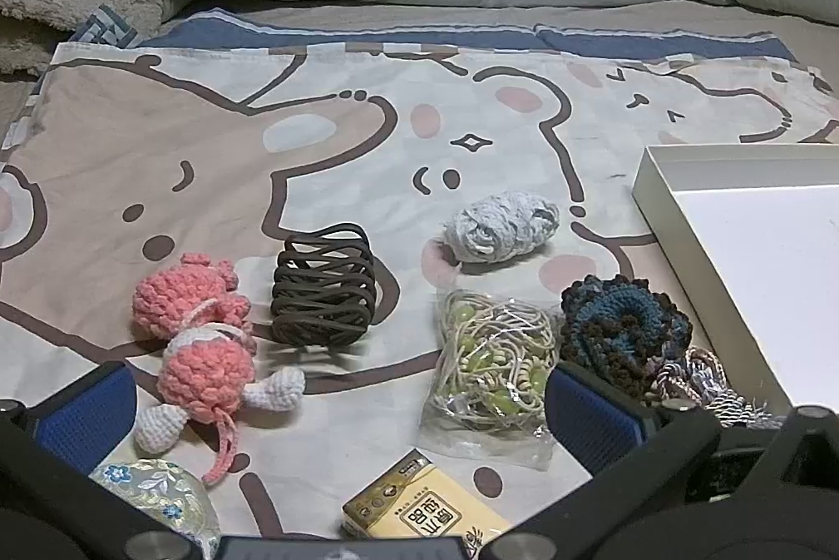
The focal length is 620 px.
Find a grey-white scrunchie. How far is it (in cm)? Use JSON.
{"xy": [499, 227], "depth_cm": 41.6}
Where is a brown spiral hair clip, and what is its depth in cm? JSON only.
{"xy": [330, 297], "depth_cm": 37.1}
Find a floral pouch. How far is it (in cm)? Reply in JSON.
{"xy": [159, 488], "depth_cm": 28.8}
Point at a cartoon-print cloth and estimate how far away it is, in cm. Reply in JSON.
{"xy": [193, 148], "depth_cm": 53.6}
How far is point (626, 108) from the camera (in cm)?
58.9
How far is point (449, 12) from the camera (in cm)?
77.1
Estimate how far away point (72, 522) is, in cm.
6.3
